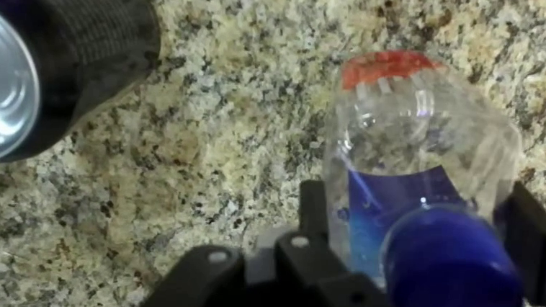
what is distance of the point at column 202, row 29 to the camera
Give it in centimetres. 27.6 cm.
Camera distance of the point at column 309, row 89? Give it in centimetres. 28.2 cm.
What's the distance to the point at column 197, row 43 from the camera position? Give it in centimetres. 27.9 cm.
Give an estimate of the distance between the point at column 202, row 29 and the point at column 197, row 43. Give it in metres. 0.007 m.
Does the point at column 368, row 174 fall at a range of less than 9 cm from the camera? No.
